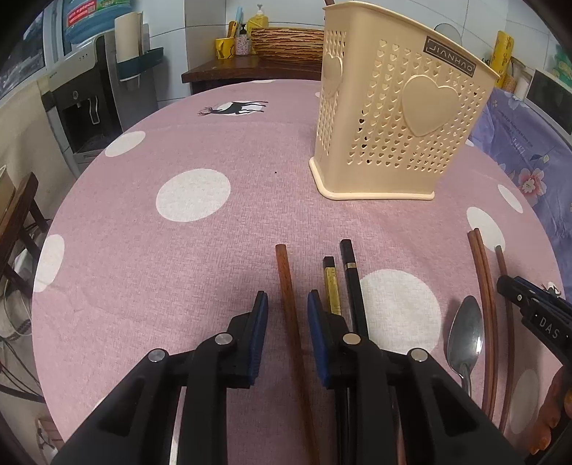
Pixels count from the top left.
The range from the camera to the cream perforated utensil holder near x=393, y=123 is thirteen centimetres.
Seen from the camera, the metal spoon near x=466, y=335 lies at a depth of ten centimetres.
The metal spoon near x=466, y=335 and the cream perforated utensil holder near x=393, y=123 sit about fifteen centimetres from each other.
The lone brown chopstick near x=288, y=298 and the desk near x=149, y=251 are eleven centimetres apart.
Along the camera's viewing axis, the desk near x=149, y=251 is fourteen centimetres out.
